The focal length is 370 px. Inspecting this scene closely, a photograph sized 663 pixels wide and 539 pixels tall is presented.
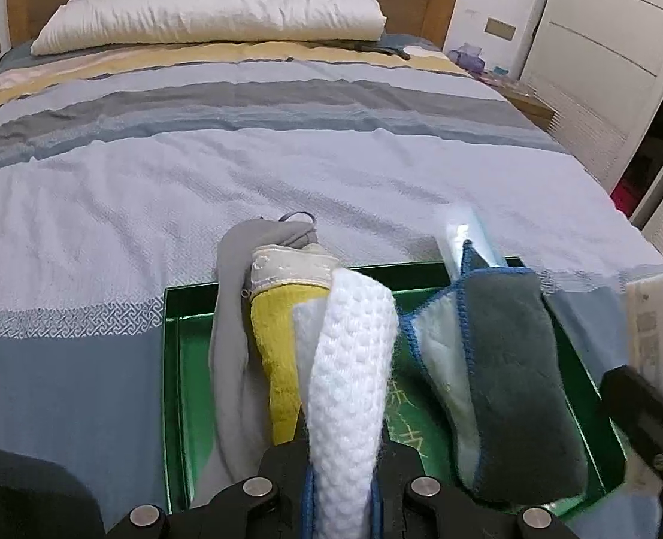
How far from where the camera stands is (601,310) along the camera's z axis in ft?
0.980

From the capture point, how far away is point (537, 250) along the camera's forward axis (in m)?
0.347

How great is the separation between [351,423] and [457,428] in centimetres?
13.2

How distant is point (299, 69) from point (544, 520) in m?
0.767

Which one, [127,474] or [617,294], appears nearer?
[127,474]

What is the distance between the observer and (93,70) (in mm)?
682

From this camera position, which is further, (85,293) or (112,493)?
(85,293)

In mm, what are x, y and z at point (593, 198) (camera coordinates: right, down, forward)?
(404, -130, 470)

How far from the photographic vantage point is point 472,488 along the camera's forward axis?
0.172m

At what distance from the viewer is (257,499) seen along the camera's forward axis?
6.8cm

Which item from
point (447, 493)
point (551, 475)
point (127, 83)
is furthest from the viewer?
point (127, 83)

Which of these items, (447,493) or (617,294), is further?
(617,294)

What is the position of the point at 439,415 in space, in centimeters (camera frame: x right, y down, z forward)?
(6.8, 8.9, 21.1)

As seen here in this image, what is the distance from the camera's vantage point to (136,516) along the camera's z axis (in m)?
0.059

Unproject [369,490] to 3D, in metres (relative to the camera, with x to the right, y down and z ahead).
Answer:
(0.009, 0.054, 0.080)

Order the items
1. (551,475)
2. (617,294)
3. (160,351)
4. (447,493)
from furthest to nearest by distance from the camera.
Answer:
(617,294) → (160,351) → (551,475) → (447,493)

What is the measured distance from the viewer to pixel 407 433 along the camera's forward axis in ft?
0.666

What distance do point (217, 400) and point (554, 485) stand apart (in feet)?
0.624

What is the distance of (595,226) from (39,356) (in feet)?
2.012

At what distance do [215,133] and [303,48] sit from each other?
538mm

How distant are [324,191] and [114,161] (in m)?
0.259

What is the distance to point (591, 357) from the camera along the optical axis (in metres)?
0.259

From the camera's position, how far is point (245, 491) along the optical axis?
7.1 centimetres
